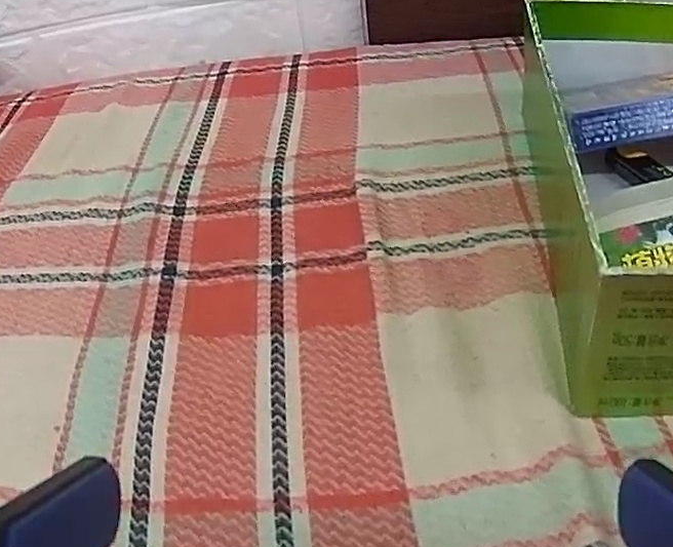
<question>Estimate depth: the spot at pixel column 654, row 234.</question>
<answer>26.1 cm</answer>
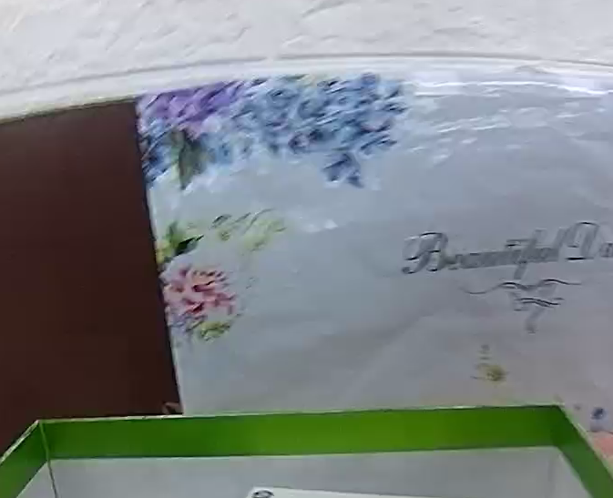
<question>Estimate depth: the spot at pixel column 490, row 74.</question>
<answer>43.8 cm</answer>
